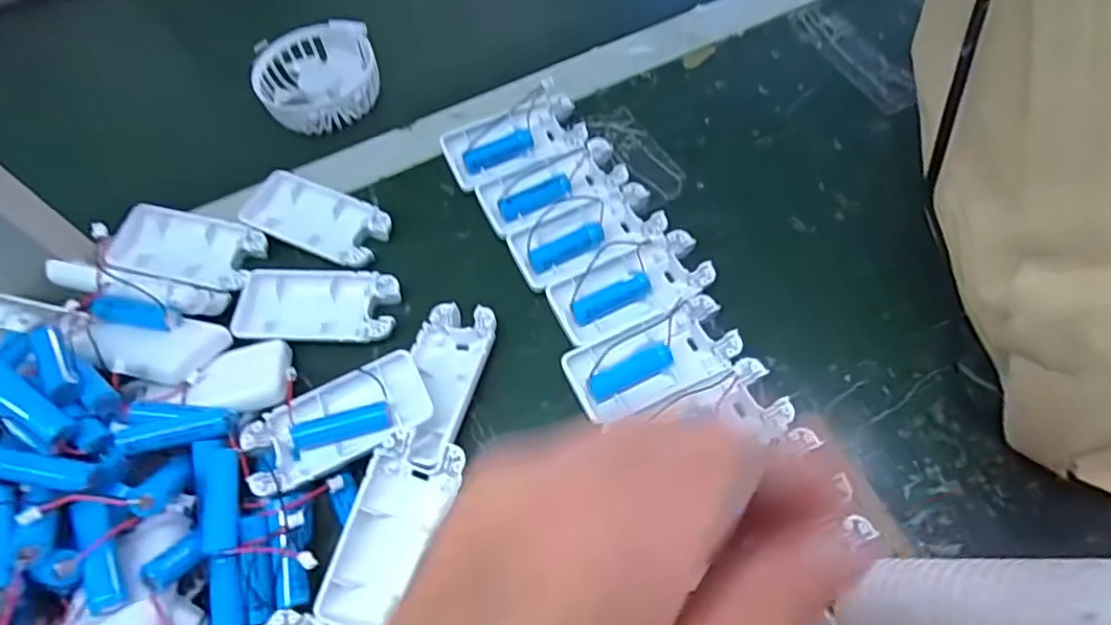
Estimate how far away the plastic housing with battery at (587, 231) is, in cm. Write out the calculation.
Endpoints: (522, 275), (661, 211)
True size ≈ 9.5 cm
Size in pixels = √((661 - 522)² + (275 - 211)²) = 153 px
Focal length ≈ 630 px
Depth = focal length · true size / size in pixels = 630 · 9.5 / 153 = 39.1 cm
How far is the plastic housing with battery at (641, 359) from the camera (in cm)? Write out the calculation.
Endpoints: (577, 398), (737, 330)
True size ≈ 9.7 cm
Size in pixels = √((737 - 577)² + (398 - 330)²) = 174 px
Depth = focal length · true size / size in pixels = 630 · 9.7 / 174 = 35.1 cm
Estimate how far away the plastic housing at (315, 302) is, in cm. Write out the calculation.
Endpoints: (238, 298), (401, 301)
True size ≈ 9.9 cm
Size in pixels = √((401 - 238)² + (301 - 298)²) = 163 px
Depth = focal length · true size / size in pixels = 630 · 9.9 / 163 = 38.3 cm
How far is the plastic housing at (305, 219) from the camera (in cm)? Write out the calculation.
Endpoints: (257, 186), (387, 240)
True size ≈ 9.2 cm
Size in pixels = √((387 - 257)² + (240 - 186)²) = 141 px
Depth = focal length · true size / size in pixels = 630 · 9.2 / 141 = 41.1 cm
